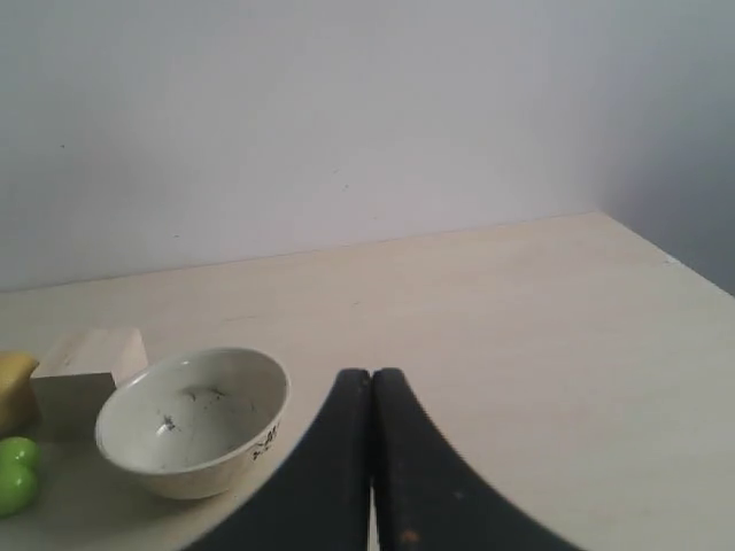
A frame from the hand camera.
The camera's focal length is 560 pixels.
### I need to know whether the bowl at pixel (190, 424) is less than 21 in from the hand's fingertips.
yes

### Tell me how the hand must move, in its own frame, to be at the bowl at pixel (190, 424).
left: 5.1 in, down: 7.6 in and forward: 10.0 in

